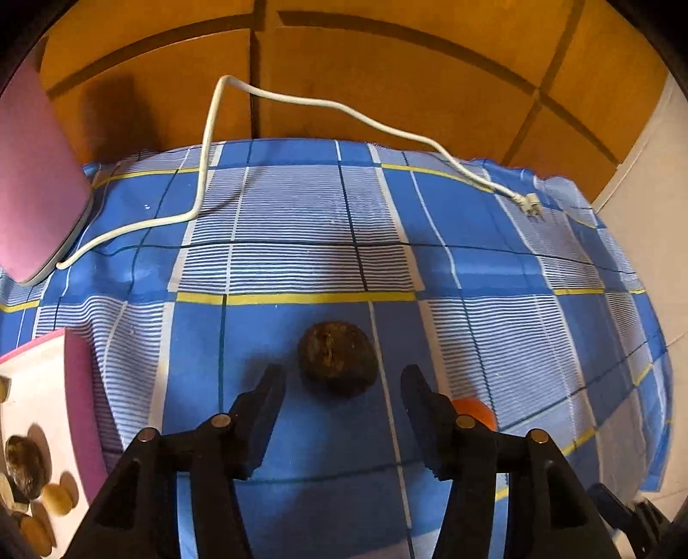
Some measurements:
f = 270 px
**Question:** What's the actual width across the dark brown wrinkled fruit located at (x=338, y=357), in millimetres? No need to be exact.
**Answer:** 42

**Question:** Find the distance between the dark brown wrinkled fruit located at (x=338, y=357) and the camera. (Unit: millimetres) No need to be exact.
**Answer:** 135

